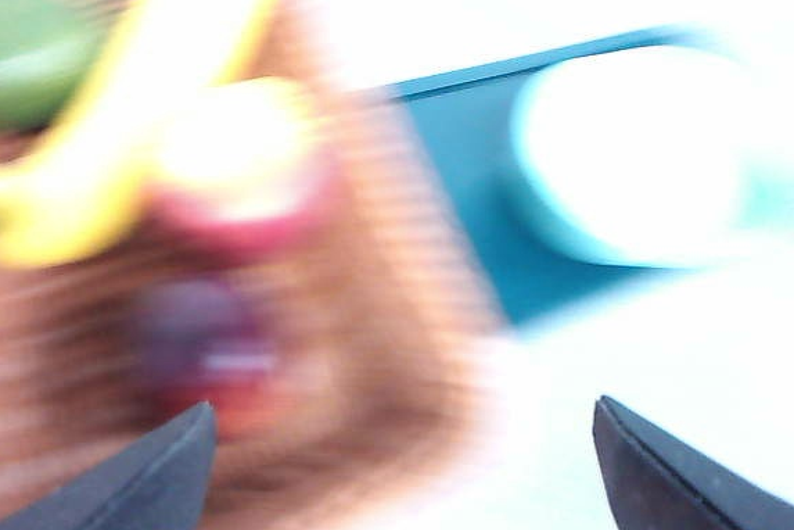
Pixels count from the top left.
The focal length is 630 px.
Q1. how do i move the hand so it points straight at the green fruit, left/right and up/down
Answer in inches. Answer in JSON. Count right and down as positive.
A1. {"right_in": -6.1, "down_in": -2.6}

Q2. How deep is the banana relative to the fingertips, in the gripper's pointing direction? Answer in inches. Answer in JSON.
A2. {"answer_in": 4.5}

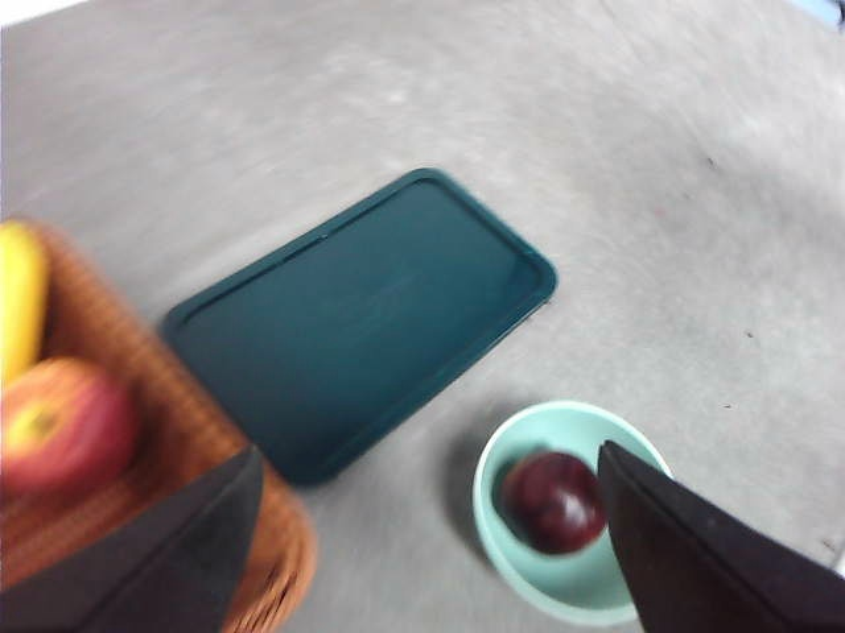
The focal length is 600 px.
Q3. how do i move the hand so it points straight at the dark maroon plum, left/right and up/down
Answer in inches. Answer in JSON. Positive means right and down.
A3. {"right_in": 2.5, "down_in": 5.6}

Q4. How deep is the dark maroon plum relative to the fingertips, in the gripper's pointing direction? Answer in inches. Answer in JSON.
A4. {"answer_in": 6.7}

